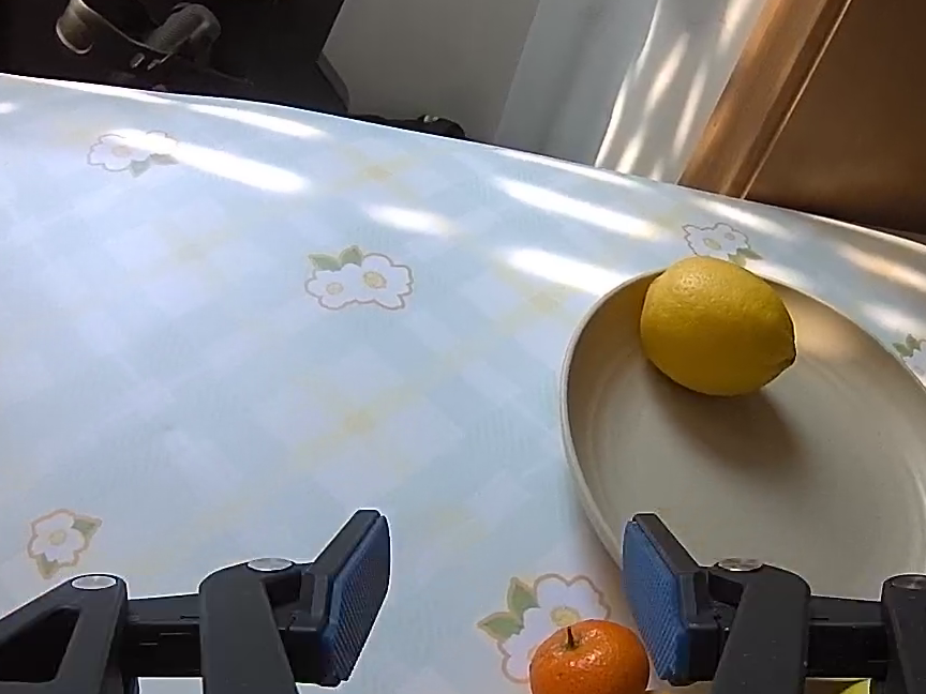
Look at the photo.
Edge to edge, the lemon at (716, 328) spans 6.3 cm.
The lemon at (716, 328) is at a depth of 30.2 cm.
